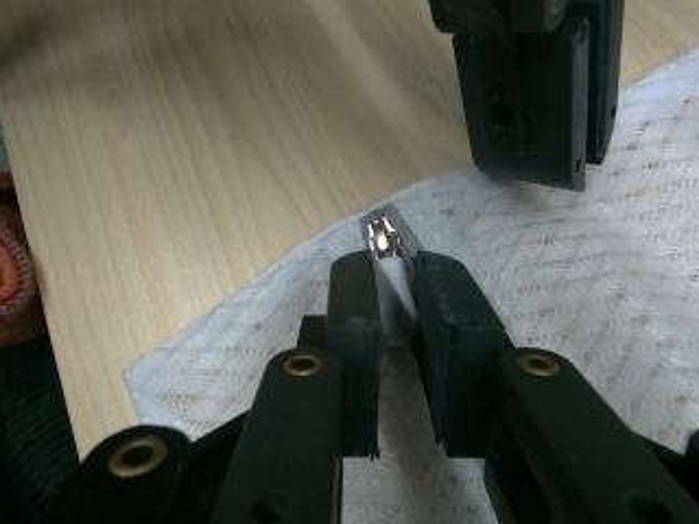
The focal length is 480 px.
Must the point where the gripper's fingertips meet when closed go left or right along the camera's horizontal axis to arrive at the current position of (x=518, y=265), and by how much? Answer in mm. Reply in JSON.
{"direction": "right", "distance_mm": 31}

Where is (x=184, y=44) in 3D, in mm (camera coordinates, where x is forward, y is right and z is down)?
(154, -53, -71)

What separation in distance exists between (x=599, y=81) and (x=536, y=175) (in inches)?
0.85

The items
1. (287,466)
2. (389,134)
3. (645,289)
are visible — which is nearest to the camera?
(287,466)

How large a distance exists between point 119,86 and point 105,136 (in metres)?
0.019

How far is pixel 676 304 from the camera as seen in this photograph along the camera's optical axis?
10.6 centimetres

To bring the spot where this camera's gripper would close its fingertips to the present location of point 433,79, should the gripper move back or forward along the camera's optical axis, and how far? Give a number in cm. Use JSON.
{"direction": "forward", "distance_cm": 2.4}

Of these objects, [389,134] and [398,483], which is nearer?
[398,483]

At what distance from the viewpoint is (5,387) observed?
0.469 feet

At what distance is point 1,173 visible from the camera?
15.2cm

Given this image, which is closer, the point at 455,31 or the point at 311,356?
the point at 311,356

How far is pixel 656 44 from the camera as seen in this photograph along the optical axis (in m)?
0.129

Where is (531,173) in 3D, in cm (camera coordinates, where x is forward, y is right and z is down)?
(10.4, 4.0, -1.9)

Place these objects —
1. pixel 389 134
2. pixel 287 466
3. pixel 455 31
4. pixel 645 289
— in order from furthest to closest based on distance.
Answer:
pixel 389 134, pixel 645 289, pixel 455 31, pixel 287 466

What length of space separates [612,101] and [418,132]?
0.048 metres

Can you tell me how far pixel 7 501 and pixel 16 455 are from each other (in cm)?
1.3

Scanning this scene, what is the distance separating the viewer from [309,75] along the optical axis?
14.3cm

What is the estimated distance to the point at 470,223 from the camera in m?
0.119

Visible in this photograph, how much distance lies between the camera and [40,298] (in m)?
0.131

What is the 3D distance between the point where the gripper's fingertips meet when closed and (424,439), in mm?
34

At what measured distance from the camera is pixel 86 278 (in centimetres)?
13.1

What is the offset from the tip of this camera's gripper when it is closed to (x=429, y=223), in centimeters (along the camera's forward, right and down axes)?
(0.8, 1.1, -1.6)

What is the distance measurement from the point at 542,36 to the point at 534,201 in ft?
0.147

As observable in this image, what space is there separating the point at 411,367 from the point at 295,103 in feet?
0.273

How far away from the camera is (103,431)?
116 mm

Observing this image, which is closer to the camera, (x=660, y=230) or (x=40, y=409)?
(x=660, y=230)

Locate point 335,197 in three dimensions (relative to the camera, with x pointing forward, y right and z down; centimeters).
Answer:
(12.8, -0.4, -1.7)
